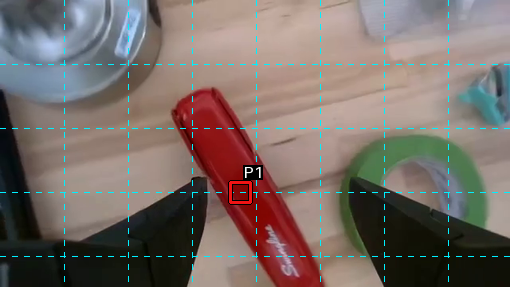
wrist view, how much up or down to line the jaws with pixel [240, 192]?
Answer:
Down by 0.029 m.
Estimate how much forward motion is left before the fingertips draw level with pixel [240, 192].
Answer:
0.049 m.
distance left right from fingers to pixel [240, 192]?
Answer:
Left by 0.021 m.
